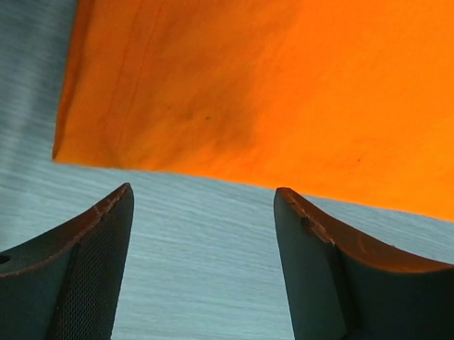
The left/right displacement of the orange hem @ (x=287, y=82) relative to the tool tip is 0.03 meters right.
Counting only the direction the gripper points, the orange hem @ (x=287, y=82) is ahead of the jaw tips by 0.04 meters.
